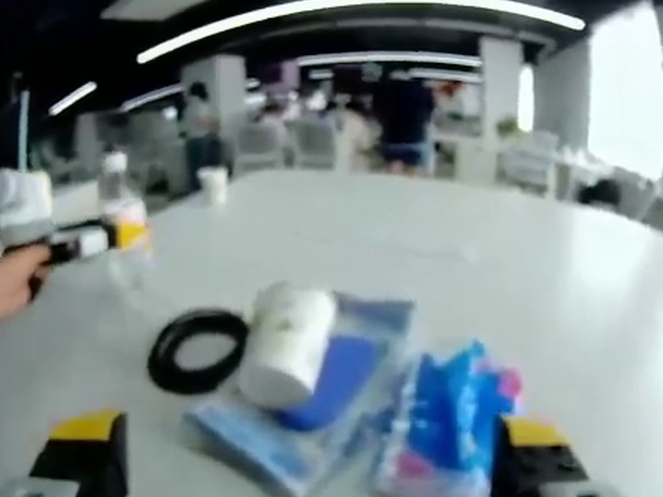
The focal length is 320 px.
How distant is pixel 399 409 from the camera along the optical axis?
217mm

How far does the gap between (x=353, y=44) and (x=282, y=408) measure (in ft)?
20.410

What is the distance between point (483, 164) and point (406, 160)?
91.3cm

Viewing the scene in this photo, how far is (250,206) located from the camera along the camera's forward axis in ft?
2.421

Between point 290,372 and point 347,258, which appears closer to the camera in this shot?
point 290,372

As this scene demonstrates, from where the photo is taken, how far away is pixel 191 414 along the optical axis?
0.183 m

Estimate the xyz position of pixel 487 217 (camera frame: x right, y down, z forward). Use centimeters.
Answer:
(35.1, -7.6, 65.2)

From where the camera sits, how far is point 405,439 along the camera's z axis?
0.638ft

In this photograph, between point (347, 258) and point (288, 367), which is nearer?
point (288, 367)

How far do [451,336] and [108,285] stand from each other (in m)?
0.488

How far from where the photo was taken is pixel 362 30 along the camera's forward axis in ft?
15.227

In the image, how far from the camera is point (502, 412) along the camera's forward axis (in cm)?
19.9

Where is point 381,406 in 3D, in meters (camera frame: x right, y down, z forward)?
(0.041, 0.122, 0.223)

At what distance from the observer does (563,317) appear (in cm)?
32.1

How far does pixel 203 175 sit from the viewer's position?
2.506 ft

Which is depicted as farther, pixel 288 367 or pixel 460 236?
pixel 460 236

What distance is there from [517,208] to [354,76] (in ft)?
9.603

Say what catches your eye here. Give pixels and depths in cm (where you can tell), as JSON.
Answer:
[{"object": "white roll", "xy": [287, 344], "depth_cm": 20.3}, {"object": "blue packet", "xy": [306, 408], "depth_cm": 21.5}, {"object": "black ring", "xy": [199, 348]}, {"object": "cup", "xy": [212, 185], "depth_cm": 76.6}, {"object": "bottle", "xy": [124, 218], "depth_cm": 31.3}, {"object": "blue-and-pink packet", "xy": [447, 423], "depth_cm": 19.3}]
